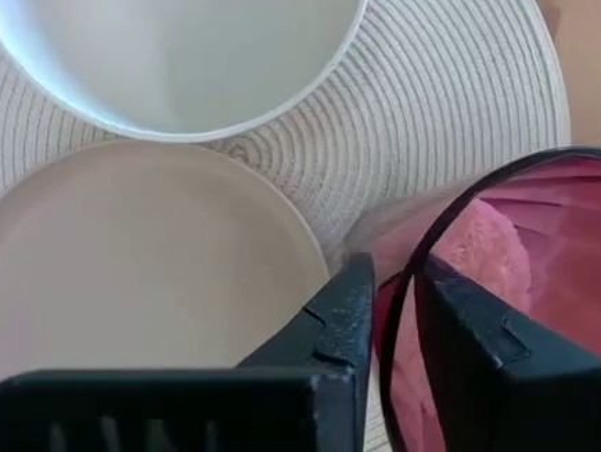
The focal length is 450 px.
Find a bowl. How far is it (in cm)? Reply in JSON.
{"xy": [176, 43], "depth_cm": 22.4}
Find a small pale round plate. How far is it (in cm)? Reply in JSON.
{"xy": [139, 262], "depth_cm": 23.6}
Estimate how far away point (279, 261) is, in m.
0.24
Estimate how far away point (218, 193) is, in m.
0.24
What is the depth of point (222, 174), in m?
0.24
